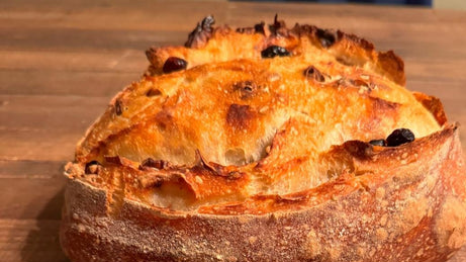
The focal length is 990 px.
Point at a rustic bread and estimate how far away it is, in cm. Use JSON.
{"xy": [267, 169], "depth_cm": 53.3}
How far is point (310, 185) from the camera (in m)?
0.54
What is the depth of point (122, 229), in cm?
53.1
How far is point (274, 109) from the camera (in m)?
0.56
